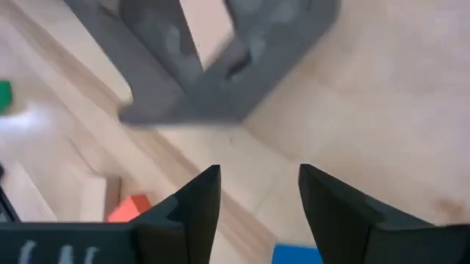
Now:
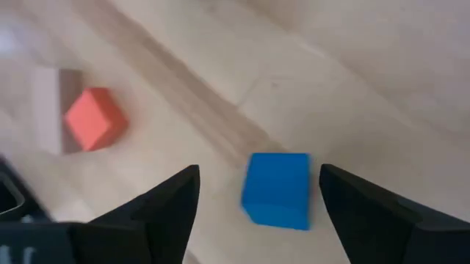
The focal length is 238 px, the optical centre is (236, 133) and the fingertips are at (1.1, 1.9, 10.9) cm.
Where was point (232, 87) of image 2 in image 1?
[248, 198]
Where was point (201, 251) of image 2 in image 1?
out of view
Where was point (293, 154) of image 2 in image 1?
[306, 246]
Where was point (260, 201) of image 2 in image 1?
out of view
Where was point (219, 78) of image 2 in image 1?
[237, 191]
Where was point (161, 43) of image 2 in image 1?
[191, 160]
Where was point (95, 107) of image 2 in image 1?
[135, 212]
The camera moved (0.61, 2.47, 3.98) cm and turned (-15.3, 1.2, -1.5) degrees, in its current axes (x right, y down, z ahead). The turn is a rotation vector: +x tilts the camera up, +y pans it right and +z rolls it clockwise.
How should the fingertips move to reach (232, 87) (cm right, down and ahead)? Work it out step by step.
Match in image 1: (248, 198)
Lens distortion: small
With the camera's turn undone = (248, 198) rotated by (15.3, -1.2, 1.5) degrees = (242, 133)
Parallax in y = 133 − 87 = 46 px
Pixels from centre = 133 − 133 = 0 px
Depth = (focal length × move down − pixels from centre × move ahead) / parallax = (238 × 2.47 − 0 × 3.98) / 46 = (587.86 − 0) / 46 = 587.86 / 46 = 12.8 cm
Right of the camera = (x − centre x) × depth / focal length = (232 − 236) × 12.8 / 238 = -0.2 cm
Down from the camera = (y − centre y) × depth / focal length = (87 − 133) × 12.8 / 238 = -2.5 cm
Offset = (right, down, depth) − fingertips = (-0.2, -2.5, 12.8) − (1.1, 1.9, 10.9) = (-1.3, -4.4, 1.9) cm
Between the fingers? no
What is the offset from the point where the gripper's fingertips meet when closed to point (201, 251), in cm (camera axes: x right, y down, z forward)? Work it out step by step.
Match in image 1: out of view, so can't triangulate
Depth ≈ 15.4 cm
Right of the camera = (x − centre x) × depth / focal length = (201 − 236) × 15.4 / 238 = -2.3 cm
Down from the camera = (y − centre y) × depth / focal length = (251 − 133) × 15.4 / 238 = 7.6 cm
Offset = (right, down, depth) − fingertips = (-2.3, 7.6, 15.4) − (1.1, 1.9, 10.9) = (-3.4, 5.7, 4.5) cm
Between the fingers? no
